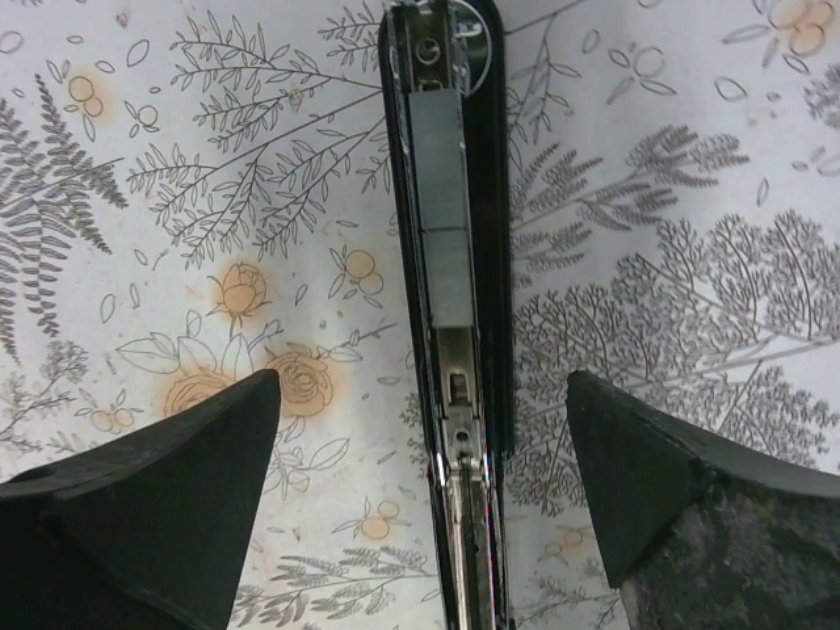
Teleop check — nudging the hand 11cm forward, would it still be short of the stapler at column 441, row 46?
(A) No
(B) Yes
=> A
